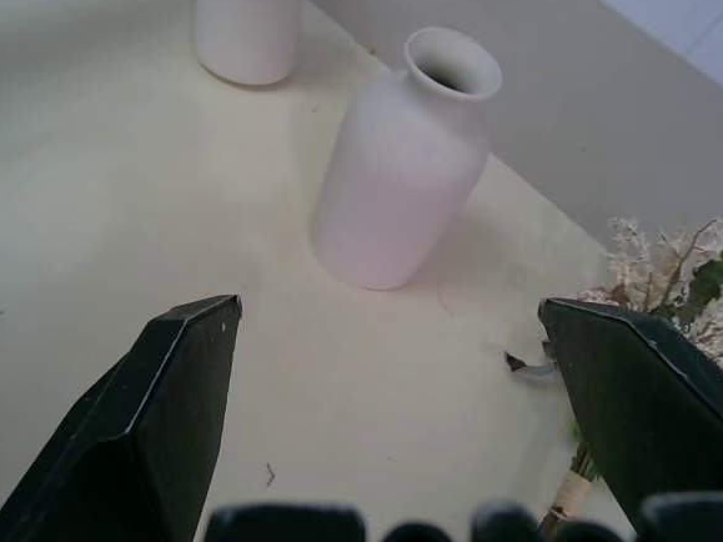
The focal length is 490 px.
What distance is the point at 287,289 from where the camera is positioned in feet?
0.98

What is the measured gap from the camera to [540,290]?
14.28 inches

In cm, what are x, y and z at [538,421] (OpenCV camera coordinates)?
(10.8, 9.2, 30.4)

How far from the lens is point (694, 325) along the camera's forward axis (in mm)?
279

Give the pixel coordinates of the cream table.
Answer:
(96, 212)

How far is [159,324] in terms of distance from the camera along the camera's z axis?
2.97 inches

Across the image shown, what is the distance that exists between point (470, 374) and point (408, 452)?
67 mm

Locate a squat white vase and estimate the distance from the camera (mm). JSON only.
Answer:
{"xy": [402, 176], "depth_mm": 237}

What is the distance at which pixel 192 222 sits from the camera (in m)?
0.30

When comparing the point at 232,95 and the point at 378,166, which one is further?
the point at 232,95

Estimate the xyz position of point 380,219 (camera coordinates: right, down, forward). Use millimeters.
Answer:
(10, -27, 260)

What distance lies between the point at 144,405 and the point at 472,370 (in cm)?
26.9

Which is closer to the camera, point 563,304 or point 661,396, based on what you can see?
point 661,396

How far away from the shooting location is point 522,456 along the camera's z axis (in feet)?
0.95

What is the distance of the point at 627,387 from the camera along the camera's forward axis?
77 mm

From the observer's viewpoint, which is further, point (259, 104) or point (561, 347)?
point (259, 104)

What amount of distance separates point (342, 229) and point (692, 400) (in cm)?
22.9

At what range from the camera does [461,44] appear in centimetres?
23.5

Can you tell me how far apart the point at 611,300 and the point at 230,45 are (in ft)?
1.01

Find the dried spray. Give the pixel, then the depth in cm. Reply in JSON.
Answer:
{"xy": [682, 280], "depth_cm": 30.2}
